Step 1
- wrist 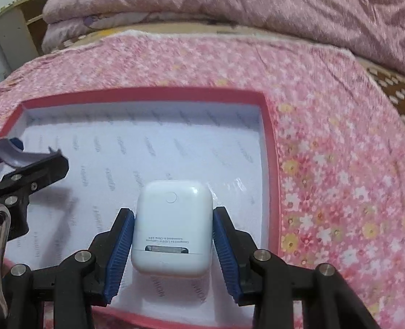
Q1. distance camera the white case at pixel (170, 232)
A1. 10.5 cm.

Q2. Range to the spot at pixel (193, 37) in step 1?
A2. 38.0 cm.

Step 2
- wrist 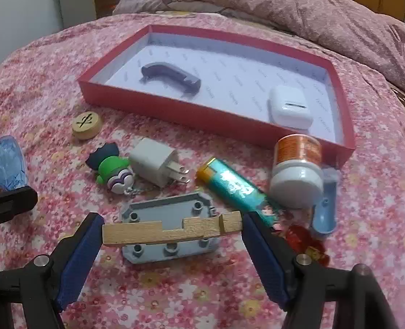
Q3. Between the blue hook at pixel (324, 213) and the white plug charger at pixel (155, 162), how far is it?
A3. 13.6 cm.

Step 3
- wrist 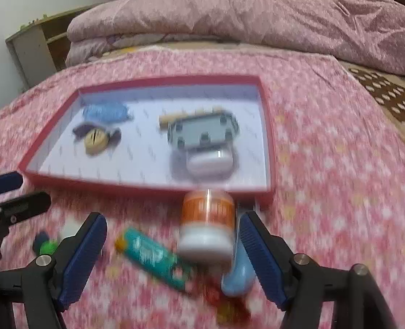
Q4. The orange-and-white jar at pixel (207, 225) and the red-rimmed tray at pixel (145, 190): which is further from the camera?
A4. The red-rimmed tray.

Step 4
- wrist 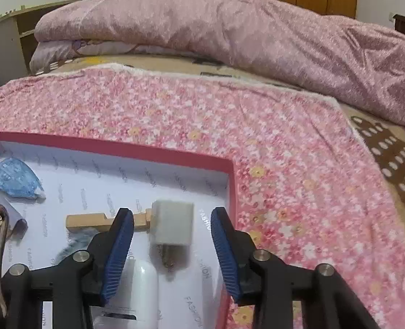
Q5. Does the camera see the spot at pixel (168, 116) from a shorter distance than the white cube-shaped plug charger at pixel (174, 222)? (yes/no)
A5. No.

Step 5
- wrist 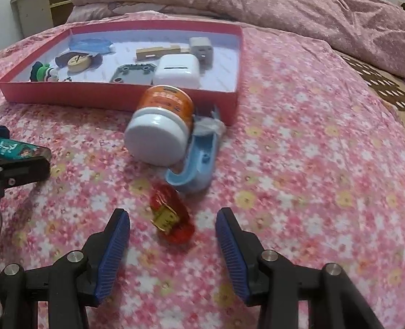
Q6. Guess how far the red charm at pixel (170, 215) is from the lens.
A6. 11.6 cm.

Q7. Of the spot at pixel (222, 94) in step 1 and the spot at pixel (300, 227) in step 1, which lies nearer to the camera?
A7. The spot at pixel (300, 227) in step 1.

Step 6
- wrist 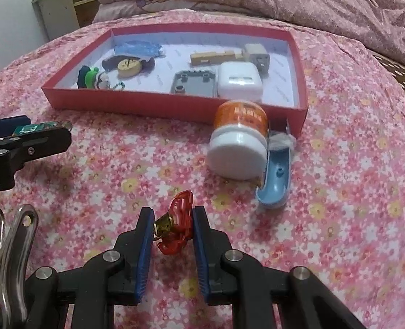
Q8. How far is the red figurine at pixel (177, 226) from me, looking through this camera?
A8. 11.0 cm.

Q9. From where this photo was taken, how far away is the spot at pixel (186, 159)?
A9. 17.3 cm.

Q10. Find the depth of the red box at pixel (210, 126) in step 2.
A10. 19.6 cm.

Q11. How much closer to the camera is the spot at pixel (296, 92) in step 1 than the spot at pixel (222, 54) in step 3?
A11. 21.9 cm.

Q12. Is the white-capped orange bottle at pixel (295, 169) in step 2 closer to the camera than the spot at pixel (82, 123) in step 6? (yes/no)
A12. Yes.

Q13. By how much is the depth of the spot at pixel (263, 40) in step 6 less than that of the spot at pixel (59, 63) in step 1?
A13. 11.1 cm.

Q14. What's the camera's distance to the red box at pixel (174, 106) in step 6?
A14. 18.2 cm.

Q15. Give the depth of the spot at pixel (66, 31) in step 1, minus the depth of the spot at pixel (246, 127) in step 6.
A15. 44.1 cm.

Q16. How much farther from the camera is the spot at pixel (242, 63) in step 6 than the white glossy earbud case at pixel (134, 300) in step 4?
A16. 10.5 cm.

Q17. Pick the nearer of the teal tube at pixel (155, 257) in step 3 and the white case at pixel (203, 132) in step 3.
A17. The teal tube.

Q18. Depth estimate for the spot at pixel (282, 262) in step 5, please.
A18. 7.6 cm.

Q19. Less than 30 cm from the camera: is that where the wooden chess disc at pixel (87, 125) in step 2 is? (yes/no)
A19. Yes.

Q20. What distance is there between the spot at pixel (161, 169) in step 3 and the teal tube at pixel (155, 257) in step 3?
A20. 9.4 cm.

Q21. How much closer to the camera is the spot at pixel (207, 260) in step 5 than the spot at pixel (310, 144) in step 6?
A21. 5.9 cm.

